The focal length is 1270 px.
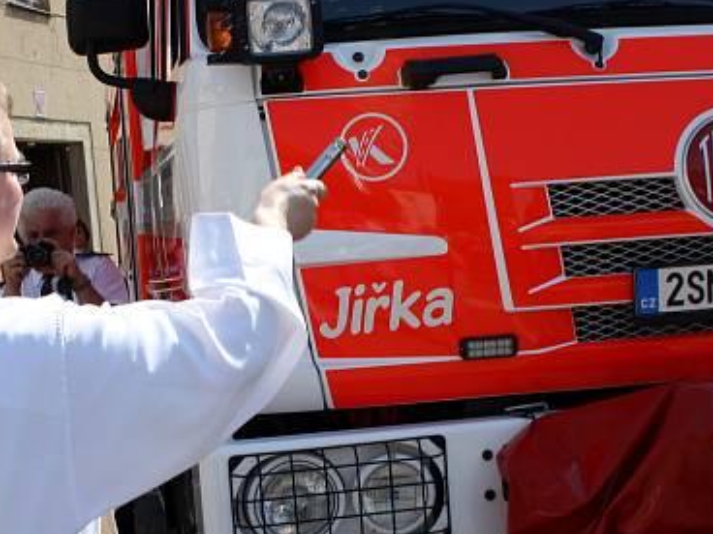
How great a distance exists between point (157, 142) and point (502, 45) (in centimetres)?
149

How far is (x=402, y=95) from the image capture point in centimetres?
318

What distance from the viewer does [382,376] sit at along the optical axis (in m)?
3.17

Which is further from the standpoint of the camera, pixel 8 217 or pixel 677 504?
pixel 677 504

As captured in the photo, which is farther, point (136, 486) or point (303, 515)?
point (303, 515)

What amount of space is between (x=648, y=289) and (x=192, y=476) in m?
1.30

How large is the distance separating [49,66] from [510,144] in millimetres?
15845

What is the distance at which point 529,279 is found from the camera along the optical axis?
10.6ft

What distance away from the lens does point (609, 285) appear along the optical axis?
10.7ft

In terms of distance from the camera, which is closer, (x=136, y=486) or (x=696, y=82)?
(x=136, y=486)

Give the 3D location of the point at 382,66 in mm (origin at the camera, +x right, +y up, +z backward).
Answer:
(63, 502, -3203)

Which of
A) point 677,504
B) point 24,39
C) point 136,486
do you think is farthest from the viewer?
point 24,39

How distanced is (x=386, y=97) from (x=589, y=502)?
1.09 meters

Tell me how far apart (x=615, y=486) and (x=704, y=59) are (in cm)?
116

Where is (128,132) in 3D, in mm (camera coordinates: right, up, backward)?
(-1046, 619, -5782)

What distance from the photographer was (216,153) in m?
3.19

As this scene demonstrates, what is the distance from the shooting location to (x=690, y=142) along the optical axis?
327cm

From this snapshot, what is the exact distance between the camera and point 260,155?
3.15 meters

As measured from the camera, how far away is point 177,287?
4.06m

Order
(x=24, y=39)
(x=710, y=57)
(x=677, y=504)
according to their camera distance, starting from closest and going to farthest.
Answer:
1. (x=677, y=504)
2. (x=710, y=57)
3. (x=24, y=39)

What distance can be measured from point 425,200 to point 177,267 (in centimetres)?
114

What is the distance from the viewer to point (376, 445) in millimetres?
3030

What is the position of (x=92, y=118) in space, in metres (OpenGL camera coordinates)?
(-4.05, 2.27, -19.26)
